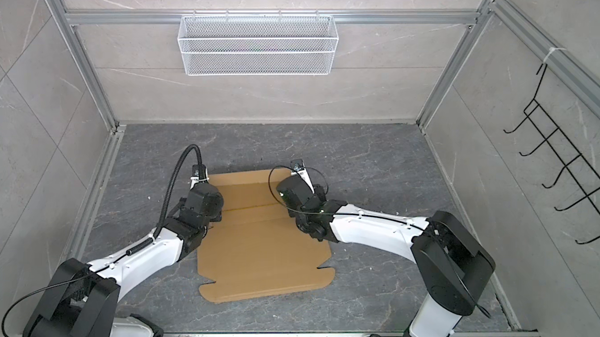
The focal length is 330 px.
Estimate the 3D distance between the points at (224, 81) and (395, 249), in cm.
78.9
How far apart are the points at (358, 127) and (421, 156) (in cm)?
23.9
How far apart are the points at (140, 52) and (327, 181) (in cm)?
73.7
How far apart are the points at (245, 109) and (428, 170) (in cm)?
67.3
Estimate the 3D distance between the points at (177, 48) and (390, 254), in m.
0.821
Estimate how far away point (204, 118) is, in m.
1.268
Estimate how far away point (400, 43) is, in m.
1.023
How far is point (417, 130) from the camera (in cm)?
126.4
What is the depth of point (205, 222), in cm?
70.4
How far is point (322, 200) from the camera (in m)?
0.827
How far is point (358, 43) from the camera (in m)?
1.026
